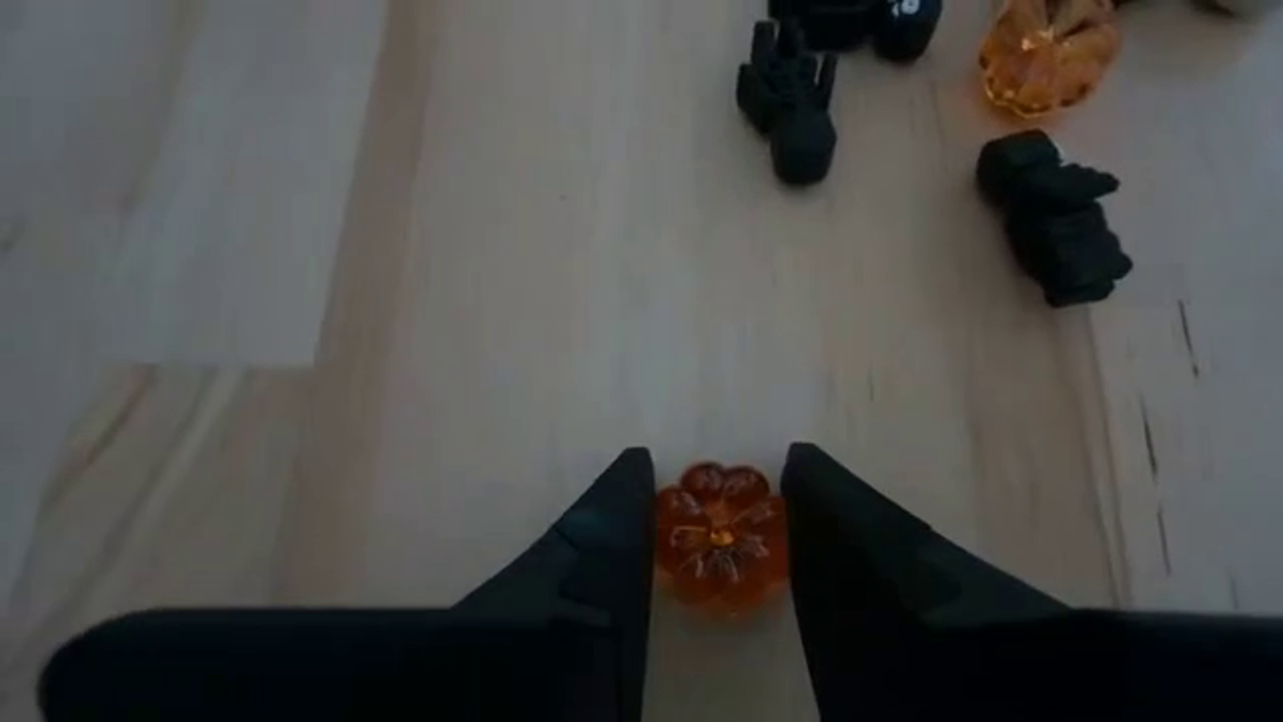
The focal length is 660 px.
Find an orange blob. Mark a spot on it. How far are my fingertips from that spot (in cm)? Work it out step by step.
Where the fingertips would meet: at (708, 477), depth ≈ 10.9 cm
Orange blob: at (718, 510), depth ≈ 9.3 cm
Forward = object depth - fingertip depth = 9.3 - 10.9 = -1.6 cm
Right of the fingertips ≈ 0.0 cm
Down from the fingertips ≈ 0.2 cm
Distance = sqrt(forward^2 + right^2 + down^2) = sqrt((-1.6)^2 + 0.0^2 + 0.2^2) = 1.6 cm
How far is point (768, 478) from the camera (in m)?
0.102
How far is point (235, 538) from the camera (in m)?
0.105
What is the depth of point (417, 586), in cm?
10.1
